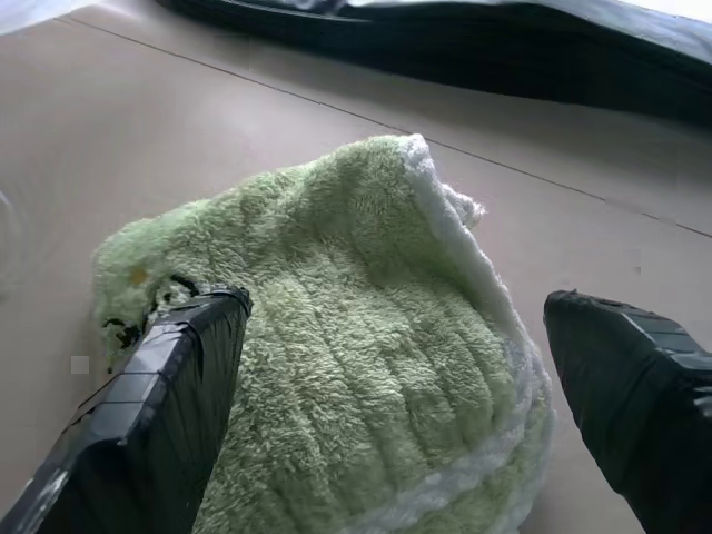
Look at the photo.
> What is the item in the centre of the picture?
It is a fluffy light green towel or cloth with a whitish edge.
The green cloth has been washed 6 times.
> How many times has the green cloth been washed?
6 times
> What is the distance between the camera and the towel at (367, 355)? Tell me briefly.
113 millimetres from the camera.
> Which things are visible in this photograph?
A green cloth with a pale border, two black gripper fingers, a light brown surface and a dark object along the top edge are visible.
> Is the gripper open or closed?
The gripper is open.
